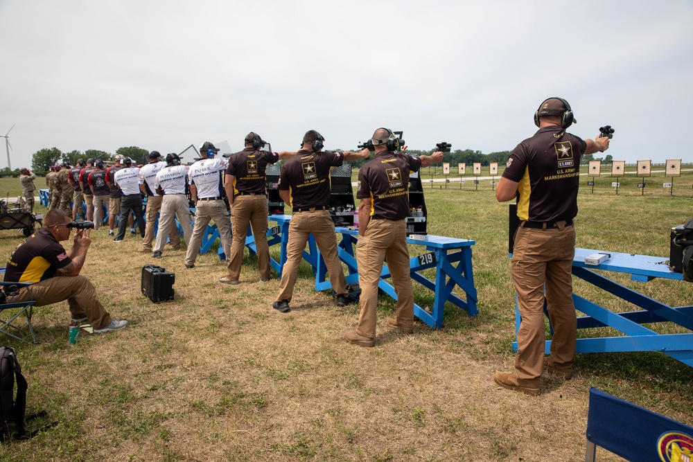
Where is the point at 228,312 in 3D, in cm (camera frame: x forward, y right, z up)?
(583, -150, -104)

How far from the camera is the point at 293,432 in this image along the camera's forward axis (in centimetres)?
317

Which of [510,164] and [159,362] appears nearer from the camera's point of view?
[510,164]

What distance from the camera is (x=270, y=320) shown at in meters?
5.51

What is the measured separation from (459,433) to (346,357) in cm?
147

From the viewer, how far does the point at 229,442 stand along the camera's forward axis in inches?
121

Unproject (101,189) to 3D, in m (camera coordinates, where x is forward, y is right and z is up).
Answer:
(12.93, -6.90, 1.17)

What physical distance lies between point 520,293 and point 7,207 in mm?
14901

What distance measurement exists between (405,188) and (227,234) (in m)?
4.77

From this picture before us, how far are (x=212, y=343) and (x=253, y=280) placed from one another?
8.72 ft

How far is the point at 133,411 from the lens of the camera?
348 cm

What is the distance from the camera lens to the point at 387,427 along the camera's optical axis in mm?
3217

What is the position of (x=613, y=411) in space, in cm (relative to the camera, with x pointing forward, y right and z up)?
(173, 101, -68)

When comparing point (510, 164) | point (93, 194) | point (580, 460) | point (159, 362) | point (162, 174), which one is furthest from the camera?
point (93, 194)

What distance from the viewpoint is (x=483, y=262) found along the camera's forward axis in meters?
8.36

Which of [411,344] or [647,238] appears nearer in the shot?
[411,344]

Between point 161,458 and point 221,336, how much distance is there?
6.95 ft

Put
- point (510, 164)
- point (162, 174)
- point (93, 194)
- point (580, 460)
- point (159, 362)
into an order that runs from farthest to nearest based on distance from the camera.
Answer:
point (93, 194) → point (162, 174) → point (159, 362) → point (510, 164) → point (580, 460)

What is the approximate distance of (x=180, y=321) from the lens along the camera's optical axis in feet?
18.0

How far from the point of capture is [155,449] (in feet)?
9.85

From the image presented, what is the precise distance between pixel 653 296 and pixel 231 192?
606 cm

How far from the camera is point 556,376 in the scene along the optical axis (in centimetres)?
390

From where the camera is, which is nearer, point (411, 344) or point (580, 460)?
point (580, 460)
